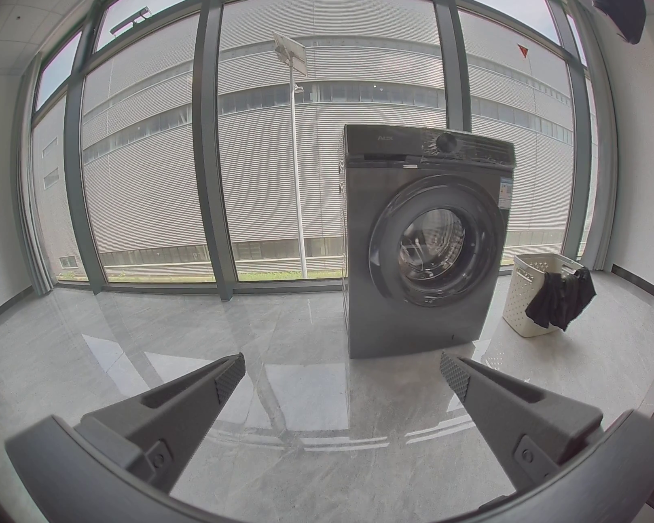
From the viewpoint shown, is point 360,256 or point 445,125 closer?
point 360,256

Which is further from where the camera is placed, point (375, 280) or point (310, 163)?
point (310, 163)

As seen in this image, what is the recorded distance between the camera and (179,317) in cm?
108.6

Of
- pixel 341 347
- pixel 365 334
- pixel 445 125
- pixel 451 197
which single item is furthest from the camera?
pixel 445 125

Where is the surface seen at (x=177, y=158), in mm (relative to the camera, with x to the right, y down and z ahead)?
(-969, -646, 1091)

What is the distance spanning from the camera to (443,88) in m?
0.908

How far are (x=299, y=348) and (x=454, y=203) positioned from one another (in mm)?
806

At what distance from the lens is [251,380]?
2.345ft

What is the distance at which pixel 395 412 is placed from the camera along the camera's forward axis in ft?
1.846

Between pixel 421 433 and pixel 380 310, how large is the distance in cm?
40.9

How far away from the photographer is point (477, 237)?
57.8cm

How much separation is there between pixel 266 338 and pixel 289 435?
478 mm

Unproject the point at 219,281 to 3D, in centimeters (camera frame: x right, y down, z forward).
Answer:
(-66.1, 12.7, 121.5)

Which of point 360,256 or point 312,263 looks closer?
point 360,256

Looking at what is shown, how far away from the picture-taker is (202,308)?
46.40 inches

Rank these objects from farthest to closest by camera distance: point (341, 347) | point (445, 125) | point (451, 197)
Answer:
point (445, 125) > point (341, 347) > point (451, 197)

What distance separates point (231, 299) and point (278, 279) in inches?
13.13

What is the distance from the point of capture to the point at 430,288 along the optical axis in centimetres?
66.2

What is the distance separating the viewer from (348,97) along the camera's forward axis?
961mm

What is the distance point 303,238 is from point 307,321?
49.9 cm

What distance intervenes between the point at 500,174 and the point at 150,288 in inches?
84.27

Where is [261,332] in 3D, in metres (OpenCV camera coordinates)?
(-0.318, 0.347, 0.981)

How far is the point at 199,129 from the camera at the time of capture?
889 millimetres
